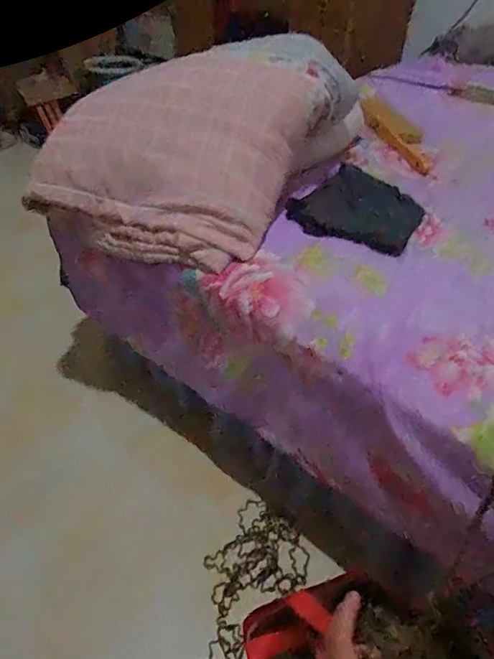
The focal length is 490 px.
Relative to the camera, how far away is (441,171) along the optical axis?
3.237ft

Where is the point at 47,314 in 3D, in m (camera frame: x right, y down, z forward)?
(-0.567, -0.044, 1.395)

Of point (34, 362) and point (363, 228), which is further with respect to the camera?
point (34, 362)

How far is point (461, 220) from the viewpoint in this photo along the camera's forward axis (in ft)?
2.808

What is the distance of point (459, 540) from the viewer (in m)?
0.580

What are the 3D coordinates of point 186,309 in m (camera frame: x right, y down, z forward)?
(-0.098, -0.033, 0.797)

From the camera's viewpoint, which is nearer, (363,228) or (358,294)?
(358,294)

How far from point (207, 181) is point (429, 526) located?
566mm

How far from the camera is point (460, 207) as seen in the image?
0.892 metres

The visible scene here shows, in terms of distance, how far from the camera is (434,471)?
0.577 m

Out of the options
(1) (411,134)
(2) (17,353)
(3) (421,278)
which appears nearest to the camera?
(3) (421,278)

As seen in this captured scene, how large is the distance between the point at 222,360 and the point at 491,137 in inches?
33.98

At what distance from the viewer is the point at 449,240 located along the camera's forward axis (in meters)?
0.790

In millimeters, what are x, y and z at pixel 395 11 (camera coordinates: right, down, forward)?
(548, -1174, 1819)

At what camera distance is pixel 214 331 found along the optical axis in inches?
30.76

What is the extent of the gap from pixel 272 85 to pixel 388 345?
1.461ft

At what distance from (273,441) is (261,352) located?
0.164m

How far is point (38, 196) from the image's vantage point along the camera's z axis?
0.835m

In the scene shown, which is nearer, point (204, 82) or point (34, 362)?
point (204, 82)

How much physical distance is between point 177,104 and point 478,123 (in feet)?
2.618

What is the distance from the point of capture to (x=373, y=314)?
0.669 meters

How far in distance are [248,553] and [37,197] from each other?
2.288ft

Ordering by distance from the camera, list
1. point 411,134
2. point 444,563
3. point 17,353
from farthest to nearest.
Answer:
point 17,353 > point 411,134 > point 444,563
